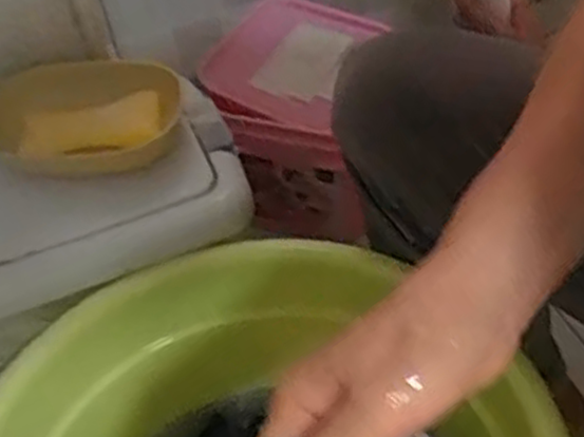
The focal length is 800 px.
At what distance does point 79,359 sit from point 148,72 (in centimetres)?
23.5

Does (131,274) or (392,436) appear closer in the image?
(392,436)

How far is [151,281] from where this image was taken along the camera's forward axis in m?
0.565

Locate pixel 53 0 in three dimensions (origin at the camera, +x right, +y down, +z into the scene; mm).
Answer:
(-187, -171, 649)

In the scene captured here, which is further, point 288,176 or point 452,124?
point 288,176

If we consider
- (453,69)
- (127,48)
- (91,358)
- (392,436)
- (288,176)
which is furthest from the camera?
(127,48)

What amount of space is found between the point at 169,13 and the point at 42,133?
0.512 m

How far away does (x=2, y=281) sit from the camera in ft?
1.819

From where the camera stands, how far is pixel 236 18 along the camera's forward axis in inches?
44.30

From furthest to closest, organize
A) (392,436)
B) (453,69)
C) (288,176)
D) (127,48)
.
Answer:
(127,48), (288,176), (453,69), (392,436)

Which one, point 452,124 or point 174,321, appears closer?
point 452,124

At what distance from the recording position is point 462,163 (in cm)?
51.1

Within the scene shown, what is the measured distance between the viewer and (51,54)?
653 mm

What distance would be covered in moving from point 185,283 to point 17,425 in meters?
0.142

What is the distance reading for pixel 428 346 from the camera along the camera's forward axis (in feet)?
0.929

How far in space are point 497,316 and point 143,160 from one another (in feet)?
1.167

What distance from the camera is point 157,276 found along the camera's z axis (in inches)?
22.34

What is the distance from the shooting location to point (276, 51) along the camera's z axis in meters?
0.948

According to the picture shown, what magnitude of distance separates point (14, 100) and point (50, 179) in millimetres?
91

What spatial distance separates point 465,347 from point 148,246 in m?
0.336

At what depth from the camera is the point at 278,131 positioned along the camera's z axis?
845 millimetres

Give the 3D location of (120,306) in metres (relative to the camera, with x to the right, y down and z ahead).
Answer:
(-0.117, 0.061, 0.554)

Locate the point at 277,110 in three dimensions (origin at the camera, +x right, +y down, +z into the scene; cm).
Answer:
(-1.5, -11.2, 83.8)
